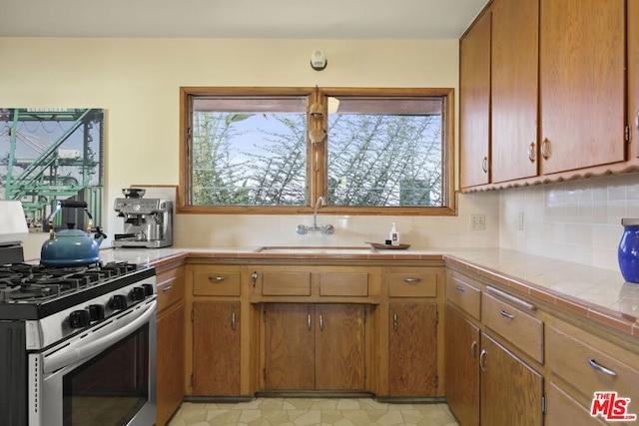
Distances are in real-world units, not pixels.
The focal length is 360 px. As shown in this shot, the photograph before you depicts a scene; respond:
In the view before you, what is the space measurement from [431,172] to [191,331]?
1.99 metres

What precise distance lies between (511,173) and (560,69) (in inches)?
21.9

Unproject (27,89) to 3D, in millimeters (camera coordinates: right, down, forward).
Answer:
(-2142, -908, 2660)

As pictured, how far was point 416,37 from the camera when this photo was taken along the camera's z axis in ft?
8.70

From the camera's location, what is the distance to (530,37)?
1.68 m

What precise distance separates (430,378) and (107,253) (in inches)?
79.8

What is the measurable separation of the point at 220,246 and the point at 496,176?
188cm

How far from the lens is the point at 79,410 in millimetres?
1134

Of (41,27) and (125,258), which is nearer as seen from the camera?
(125,258)

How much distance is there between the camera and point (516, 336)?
1309 millimetres

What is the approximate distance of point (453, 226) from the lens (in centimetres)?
267

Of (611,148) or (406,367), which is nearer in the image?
(611,148)

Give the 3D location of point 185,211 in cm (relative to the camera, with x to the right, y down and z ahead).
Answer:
(-99, -1, 267)

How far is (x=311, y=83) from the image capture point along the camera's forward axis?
2670 millimetres

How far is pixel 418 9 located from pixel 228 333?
92.0 inches

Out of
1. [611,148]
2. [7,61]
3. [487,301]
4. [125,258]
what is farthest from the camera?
[7,61]

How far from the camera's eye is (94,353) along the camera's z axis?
3.84ft

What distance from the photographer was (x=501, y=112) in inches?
78.1

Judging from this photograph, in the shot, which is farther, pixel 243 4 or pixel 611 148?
pixel 243 4

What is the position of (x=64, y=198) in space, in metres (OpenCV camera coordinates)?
(-1.86, -0.11, 2.65)

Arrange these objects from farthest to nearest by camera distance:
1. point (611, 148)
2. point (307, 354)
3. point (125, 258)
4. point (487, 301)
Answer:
point (307, 354), point (125, 258), point (487, 301), point (611, 148)

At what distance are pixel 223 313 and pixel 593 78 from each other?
6.80 ft

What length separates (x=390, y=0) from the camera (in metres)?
2.20
